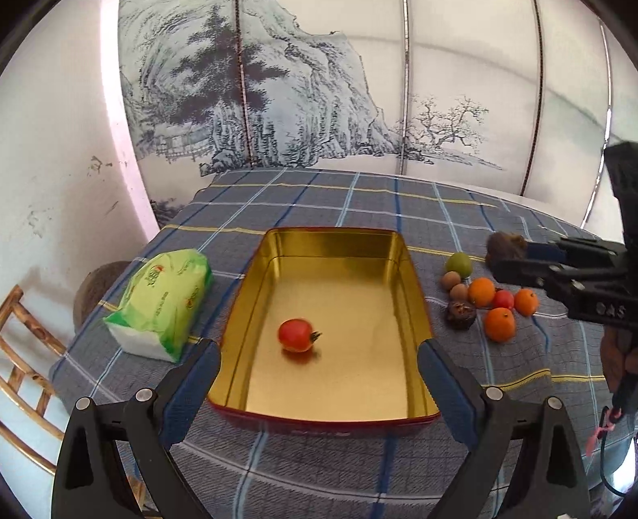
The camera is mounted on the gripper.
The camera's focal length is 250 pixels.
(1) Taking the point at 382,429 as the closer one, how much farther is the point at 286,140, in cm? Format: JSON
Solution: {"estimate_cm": 58.2}
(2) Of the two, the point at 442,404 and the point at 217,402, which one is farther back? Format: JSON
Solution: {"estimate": "point at 217,402"}
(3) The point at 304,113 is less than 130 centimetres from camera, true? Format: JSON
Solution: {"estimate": true}
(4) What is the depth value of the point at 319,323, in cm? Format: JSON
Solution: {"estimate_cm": 26.0}
